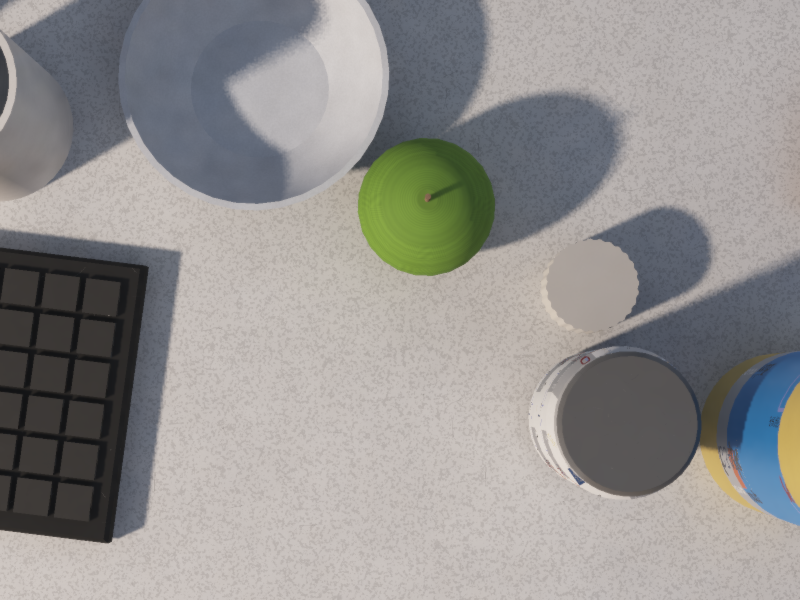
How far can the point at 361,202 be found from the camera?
27.19 inches

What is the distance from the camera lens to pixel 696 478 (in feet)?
2.373

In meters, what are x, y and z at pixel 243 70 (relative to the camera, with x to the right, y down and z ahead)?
(-0.074, -0.109, 0.730)

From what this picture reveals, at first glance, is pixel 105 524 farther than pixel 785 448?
Yes

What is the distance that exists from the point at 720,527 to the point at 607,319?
11.5 centimetres

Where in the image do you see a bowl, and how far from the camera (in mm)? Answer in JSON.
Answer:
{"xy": [253, 95], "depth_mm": 729}

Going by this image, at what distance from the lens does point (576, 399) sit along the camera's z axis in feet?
2.018

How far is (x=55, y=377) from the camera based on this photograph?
70.9cm

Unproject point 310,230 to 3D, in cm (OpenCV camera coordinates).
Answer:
(-4.3, -3.3, 73.0)

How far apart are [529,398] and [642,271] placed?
0.081 m

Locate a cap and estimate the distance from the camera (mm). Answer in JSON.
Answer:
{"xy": [589, 286], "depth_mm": 701}

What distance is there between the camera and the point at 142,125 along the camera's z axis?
2.308 ft

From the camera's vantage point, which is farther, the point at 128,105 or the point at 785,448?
the point at 128,105

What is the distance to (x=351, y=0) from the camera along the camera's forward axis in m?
0.704

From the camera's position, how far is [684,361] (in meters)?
0.726

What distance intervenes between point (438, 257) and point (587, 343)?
3.68 inches

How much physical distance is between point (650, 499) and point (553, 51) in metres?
0.218

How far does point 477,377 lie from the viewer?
2.381 feet

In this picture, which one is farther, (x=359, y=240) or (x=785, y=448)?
(x=359, y=240)
